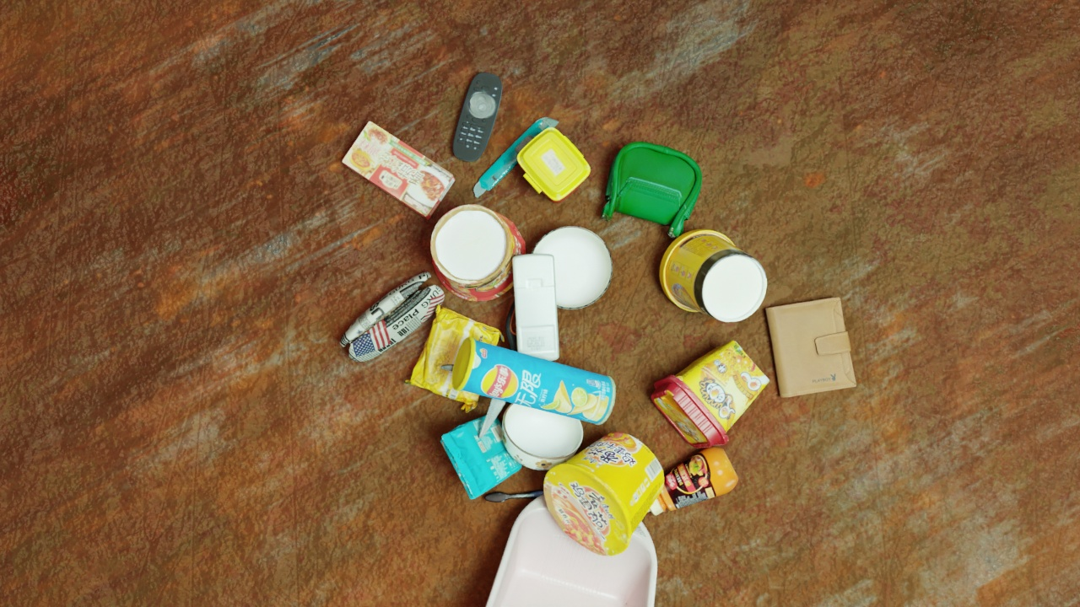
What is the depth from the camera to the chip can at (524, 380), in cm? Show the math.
Opposite edges: (454, 361), (613, 406)
Physical size across the line of sight: about 22.0 cm
Apparent size = sqrt((613 - 454)^2 + (406 - 361)^2) = 165 px
Focal length: about 770 px
Distance from the camera = focal length * physical size / apparent size = 770 * 22.0 / 165 = 102.7 cm
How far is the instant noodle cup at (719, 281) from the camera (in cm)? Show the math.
Opposite edges: (658, 276), (766, 276)
Physical size across the line of sight: about 14.7 cm
Apparent size = 766 - 658 = 108 px
Distance from the camera = focal length * physical size / apparent size = 770 * 14.7 / 108 = 104.8 cm
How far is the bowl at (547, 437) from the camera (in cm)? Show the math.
Opposite edges: (503, 437), (583, 437)
Physical size across the line of sight: about 11.1 cm
Apparent size = 583 - 503 = 80 px
Distance from the camera = focal length * physical size / apparent size = 770 * 11.1 / 80 = 106.8 cm
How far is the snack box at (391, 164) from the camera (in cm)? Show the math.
Opposite edges: (354, 141), (443, 198)
Physical size across the line of sight: about 15.6 cm
Apparent size = sqrt((443 - 354)^2 + (198 - 141)^2) = 106 px
Distance from the camera = focal length * physical size / apparent size = 770 * 15.6 / 106 = 113.3 cm
